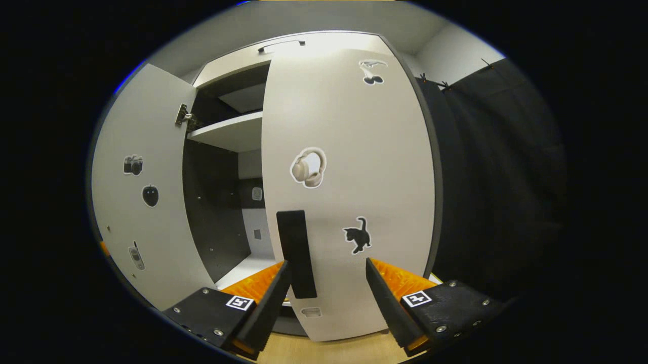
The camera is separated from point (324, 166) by 222 mm.
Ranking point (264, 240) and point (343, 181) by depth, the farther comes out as point (264, 240).
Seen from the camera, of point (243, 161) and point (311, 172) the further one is point (243, 161).
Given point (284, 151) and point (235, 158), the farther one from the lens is point (235, 158).
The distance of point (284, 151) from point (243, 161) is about 431 mm.
